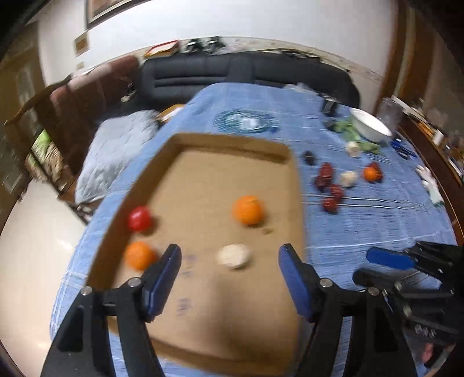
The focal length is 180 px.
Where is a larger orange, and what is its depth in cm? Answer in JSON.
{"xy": [248, 210], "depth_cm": 19.6}
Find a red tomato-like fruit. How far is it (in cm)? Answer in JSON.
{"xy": [140, 218], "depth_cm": 18.7}
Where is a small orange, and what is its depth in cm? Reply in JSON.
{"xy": [139, 255], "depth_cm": 15.8}
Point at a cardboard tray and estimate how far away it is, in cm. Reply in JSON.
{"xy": [229, 139], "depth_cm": 27.8}
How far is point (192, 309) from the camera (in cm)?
15.0
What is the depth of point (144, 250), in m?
0.163
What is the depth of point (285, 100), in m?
0.499
